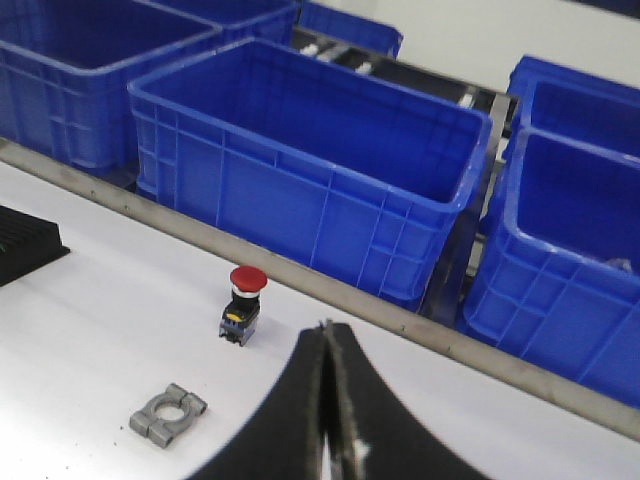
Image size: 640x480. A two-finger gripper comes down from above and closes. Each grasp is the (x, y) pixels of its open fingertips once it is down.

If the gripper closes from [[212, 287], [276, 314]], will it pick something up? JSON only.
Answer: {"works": true}

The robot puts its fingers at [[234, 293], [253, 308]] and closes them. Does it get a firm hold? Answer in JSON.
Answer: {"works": false, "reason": "too_narrow"}

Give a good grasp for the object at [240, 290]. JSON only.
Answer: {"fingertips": [[215, 295], [271, 306]]}

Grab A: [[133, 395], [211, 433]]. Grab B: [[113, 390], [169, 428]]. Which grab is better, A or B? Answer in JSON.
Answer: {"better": "A", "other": "finger_hits_object"}

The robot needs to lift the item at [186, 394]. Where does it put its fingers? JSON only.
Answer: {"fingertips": [[139, 399], [198, 436]]}

